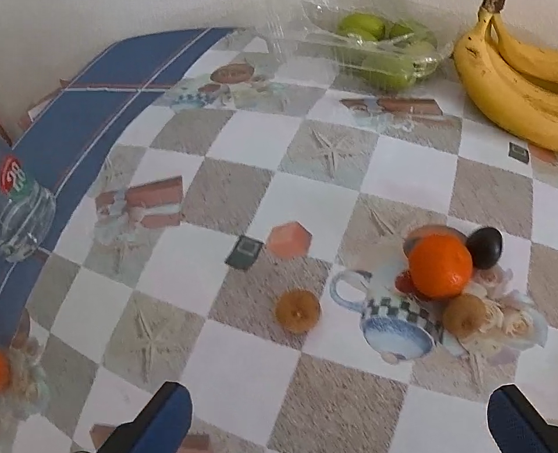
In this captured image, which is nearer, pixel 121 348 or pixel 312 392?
pixel 312 392

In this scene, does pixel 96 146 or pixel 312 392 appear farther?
pixel 96 146

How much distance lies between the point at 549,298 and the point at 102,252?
1.128ft

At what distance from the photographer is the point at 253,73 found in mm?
375

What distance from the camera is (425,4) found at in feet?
1.097

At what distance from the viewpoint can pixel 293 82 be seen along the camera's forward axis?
353 millimetres

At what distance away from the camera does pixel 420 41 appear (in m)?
0.291

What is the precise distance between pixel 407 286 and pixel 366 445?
0.336 ft

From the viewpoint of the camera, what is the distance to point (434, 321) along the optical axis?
199mm

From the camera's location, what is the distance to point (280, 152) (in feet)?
0.956

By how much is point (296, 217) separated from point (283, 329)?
82mm

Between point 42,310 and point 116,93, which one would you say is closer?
point 42,310

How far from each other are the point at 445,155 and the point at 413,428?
0.687 ft

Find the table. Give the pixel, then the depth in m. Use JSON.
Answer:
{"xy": [330, 405], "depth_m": 0.183}

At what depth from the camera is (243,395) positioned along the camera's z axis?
19.5 centimetres

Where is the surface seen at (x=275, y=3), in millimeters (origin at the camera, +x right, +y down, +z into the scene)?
(-16, -289, 398)

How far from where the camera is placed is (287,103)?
1.076 feet

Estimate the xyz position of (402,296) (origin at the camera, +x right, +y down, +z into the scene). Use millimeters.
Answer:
(77, 44, 212)
